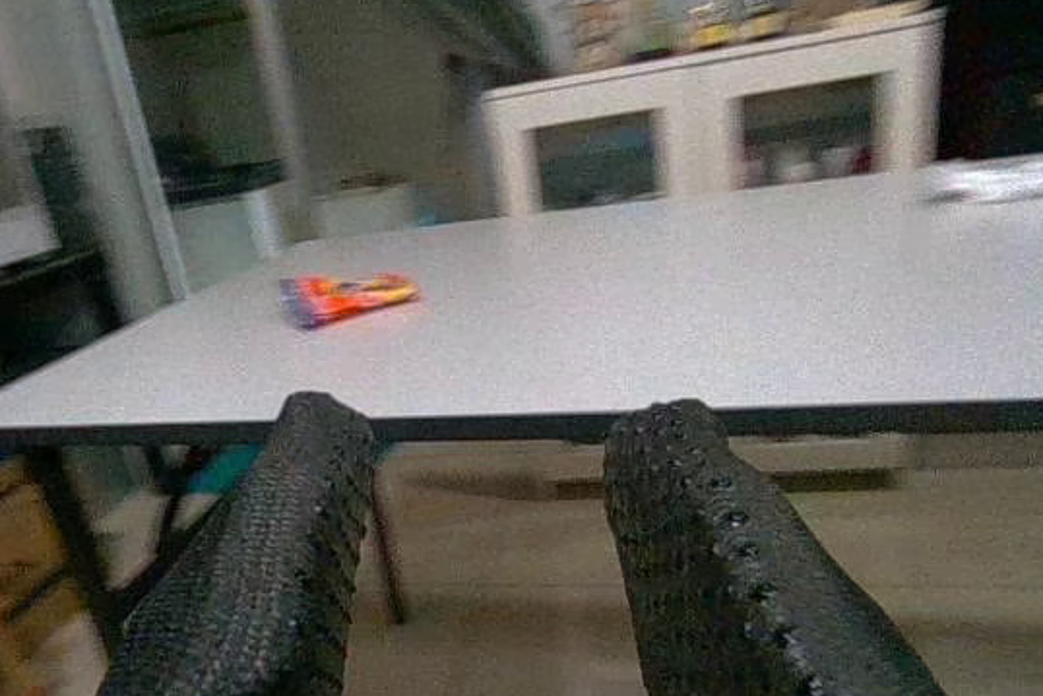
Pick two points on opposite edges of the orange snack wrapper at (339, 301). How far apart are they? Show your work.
Physical span ≈ 13.1 cm
Edges: (282, 302), (414, 300)
Span in the image = √((414 − 282)² + (302 − 300)²) = 132 px
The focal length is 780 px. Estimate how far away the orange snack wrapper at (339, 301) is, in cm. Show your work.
Distance from the camera = focal length × physical span ÷ span in the image = 780 × 13.1 ÷ 132 = 77.4 cm
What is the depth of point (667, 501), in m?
0.083
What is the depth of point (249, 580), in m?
0.064
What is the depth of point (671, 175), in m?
1.347
